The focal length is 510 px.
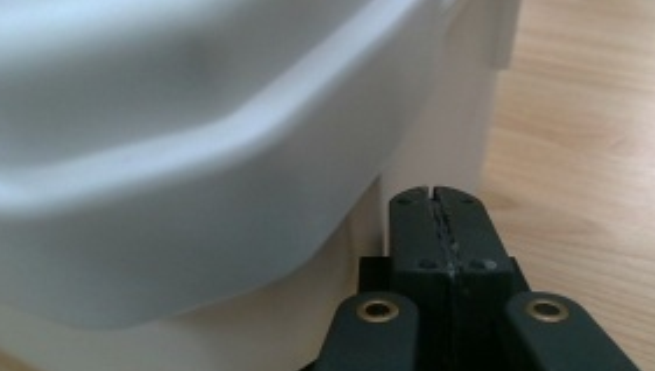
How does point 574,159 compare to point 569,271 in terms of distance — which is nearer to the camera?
point 569,271

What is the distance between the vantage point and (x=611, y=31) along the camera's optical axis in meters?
0.310

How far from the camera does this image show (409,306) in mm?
71

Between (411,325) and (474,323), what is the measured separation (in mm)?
14

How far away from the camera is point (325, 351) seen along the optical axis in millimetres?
63

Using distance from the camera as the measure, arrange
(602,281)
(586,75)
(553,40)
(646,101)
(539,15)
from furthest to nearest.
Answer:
(539,15) → (553,40) → (586,75) → (646,101) → (602,281)

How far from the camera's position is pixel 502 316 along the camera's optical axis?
70mm

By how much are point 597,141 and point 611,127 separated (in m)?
0.015

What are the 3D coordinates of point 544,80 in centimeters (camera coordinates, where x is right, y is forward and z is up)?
(12.4, 27.8, 6.0)

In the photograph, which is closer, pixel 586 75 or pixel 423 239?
pixel 423 239

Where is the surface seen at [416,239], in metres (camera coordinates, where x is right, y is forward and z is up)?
(0.016, 0.087, -0.009)

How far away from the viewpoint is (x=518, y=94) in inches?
10.65

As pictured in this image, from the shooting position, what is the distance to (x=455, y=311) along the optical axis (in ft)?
0.249

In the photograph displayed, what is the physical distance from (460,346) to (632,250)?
0.487 feet

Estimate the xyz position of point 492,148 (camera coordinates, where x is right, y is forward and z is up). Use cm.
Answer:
(8.1, 24.1, 1.8)

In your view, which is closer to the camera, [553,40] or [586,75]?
[586,75]

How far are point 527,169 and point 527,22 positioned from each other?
0.150 meters

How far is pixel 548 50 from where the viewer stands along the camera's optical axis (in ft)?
0.991

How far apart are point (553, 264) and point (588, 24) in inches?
8.23

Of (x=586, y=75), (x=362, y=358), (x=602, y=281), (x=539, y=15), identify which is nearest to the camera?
(x=362, y=358)

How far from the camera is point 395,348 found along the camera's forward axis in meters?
0.063

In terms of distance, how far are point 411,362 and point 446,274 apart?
2.0 centimetres

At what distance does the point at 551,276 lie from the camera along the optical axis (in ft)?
0.602
